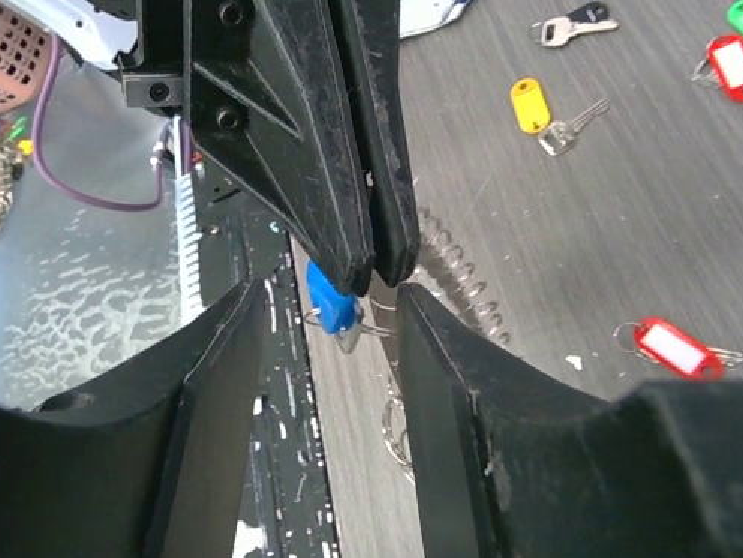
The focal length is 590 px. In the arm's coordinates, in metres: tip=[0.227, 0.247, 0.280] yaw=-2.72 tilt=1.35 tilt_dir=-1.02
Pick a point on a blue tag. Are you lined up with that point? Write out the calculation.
Blue tag: at (337, 309)
Going straight down, the gripper lands at: (329, 293)
Offset right in the picture ≈ 0.002 m
Offset up in the picture ≈ -0.004 m
Picture right, in the arm's axes = (cos(yaw), sin(yaw)) = (cos(-2.72), sin(-2.72)) = (-0.912, -0.409)
Picture up, in the arm's axes = (-sin(yaw), cos(yaw)) = (0.409, -0.912)
Move = offset right × picture right + offset up × picture up = 0.002 × (-0.912, -0.409) + (-0.004) × (0.409, -0.912) = (-0.003, 0.003) m
Goal = tip + move = (0.227, 0.247) + (-0.003, 0.003) = (0.224, 0.250) m
Length of the move = √((-0.003)² + 0.003²) = 0.004 m
Lined up (within 0.02 m)? 0.004 < 0.02, so yes
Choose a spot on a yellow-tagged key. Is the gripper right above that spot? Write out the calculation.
Yellow-tagged key: at (534, 117)
Going straight down, the gripper lands at: (329, 293)
Offset right in the picture ≈ 0.021 m
Offset up in the picture ≈ 0.205 m
Picture right, in the arm's axes = (cos(yaw), sin(yaw)) = (cos(-2.72), sin(-2.72)) = (-0.912, -0.409)
Picture up, in the arm's axes = (-sin(yaw), cos(yaw)) = (0.409, -0.912)
Move = offset right × picture right + offset up × picture up = 0.021 × (-0.912, -0.409) + 0.205 × (0.409, -0.912) = (0.065, -0.196) m
Goal = tip + move = (0.227, 0.247) + (0.065, -0.196) = (0.292, 0.051) m
Length of the move = √(0.065² + (-0.196)²) = 0.206 m
Lined up (within 0.02 m)? 0.206 ≥ 0.02, so no
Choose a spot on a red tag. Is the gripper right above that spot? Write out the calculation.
Red tag: at (730, 54)
Going straight down, the gripper lands at: (329, 293)
Offset right in the picture ≈ 0.146 m
Offset up in the picture ≈ 0.208 m
Picture right, in the arm's axes = (cos(yaw), sin(yaw)) = (cos(-2.72), sin(-2.72)) = (-0.912, -0.409)
Picture up, in the arm's axes = (-sin(yaw), cos(yaw)) = (0.409, -0.912)
Move = offset right × picture right + offset up × picture up = 0.146 × (-0.912, -0.409) + 0.208 × (0.409, -0.912) = (-0.048, -0.249) m
Goal = tip + move = (0.227, 0.247) + (-0.048, -0.249) = (0.179, -0.002) m
Length of the move = √((-0.048)² + (-0.249)²) = 0.254 m
Lined up (within 0.02 m)? 0.254 ≥ 0.02, so no
